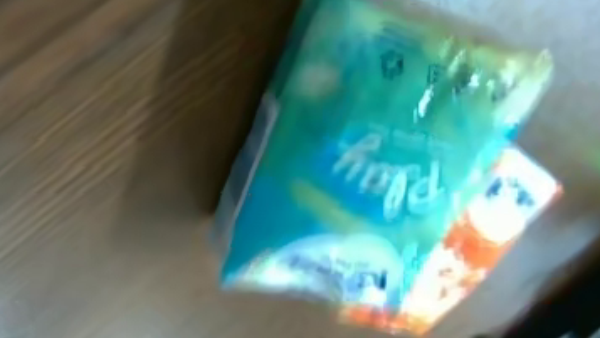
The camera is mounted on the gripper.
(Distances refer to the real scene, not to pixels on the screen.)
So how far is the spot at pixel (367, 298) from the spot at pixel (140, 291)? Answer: 0.066 m
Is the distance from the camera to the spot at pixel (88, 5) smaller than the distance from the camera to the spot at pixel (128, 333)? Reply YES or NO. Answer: YES
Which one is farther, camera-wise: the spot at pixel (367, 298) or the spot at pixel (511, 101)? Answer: the spot at pixel (367, 298)
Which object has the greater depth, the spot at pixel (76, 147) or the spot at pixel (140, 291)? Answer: the spot at pixel (140, 291)
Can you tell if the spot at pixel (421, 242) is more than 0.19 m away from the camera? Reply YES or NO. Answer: NO
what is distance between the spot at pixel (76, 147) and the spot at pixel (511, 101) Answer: 0.094 m
